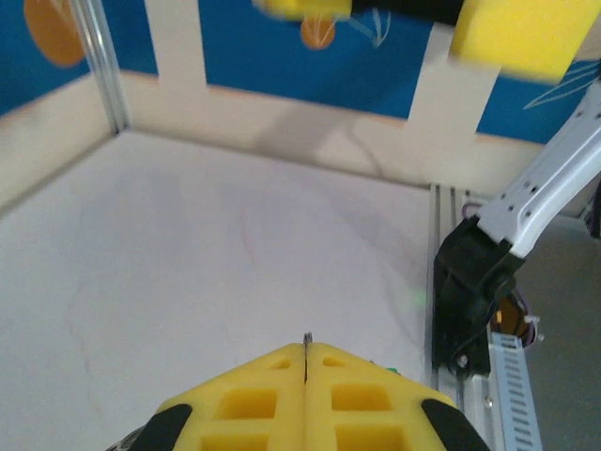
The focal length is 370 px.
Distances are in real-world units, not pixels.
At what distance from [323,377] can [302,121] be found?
730 mm

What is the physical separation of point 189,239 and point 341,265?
25.2 cm

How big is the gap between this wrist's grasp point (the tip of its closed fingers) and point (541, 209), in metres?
0.40

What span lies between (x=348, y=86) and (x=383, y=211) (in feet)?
0.80

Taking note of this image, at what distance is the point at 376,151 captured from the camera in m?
0.76

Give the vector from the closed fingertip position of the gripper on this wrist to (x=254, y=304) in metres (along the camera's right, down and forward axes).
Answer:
(-0.068, 0.077, 0.426)

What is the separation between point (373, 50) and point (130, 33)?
49.2cm

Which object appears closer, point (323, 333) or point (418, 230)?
point (323, 333)

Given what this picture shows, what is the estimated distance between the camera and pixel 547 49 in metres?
0.08

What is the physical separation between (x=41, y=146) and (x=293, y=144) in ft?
1.63

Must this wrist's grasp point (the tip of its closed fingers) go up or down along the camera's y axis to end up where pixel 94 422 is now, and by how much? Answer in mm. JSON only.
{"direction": "down", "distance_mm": 178}

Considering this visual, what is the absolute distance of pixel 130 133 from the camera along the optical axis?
85.6 centimetres

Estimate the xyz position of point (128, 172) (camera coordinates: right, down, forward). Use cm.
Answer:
(-34.8, -10.6, 74.0)

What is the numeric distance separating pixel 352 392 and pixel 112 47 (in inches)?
35.86

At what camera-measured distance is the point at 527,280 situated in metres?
0.58

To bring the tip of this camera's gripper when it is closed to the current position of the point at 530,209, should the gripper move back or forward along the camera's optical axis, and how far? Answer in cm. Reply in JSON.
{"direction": "forward", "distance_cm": 30.4}

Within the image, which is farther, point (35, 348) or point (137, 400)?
point (35, 348)

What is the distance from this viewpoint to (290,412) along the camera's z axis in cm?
6.1

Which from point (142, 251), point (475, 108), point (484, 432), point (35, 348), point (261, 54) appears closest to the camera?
point (484, 432)

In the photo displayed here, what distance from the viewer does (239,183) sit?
72.9cm

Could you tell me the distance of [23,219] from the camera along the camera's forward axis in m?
0.62

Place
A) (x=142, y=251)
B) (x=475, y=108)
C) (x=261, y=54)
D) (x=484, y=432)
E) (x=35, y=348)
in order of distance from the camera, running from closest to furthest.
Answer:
(x=484, y=432), (x=35, y=348), (x=142, y=251), (x=475, y=108), (x=261, y=54)

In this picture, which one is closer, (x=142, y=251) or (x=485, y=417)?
(x=485, y=417)

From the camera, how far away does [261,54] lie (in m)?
0.70

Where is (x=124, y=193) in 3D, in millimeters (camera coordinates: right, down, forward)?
(-332, -60, 691)

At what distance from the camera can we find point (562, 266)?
23.95 inches

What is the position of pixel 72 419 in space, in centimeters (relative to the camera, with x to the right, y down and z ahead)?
(-24.6, 21.0, 39.4)
